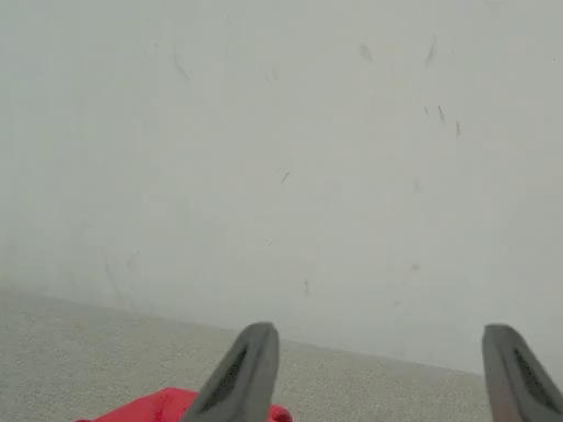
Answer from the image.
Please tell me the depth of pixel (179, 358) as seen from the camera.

That's 45.0 cm.

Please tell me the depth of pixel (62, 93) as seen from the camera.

That's 69.7 cm.

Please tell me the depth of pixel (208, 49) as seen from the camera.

That's 61.2 cm.

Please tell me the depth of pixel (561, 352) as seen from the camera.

That's 52.1 cm.

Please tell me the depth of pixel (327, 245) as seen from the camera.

That's 60.7 cm.

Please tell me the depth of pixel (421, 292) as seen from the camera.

That's 57.2 cm.

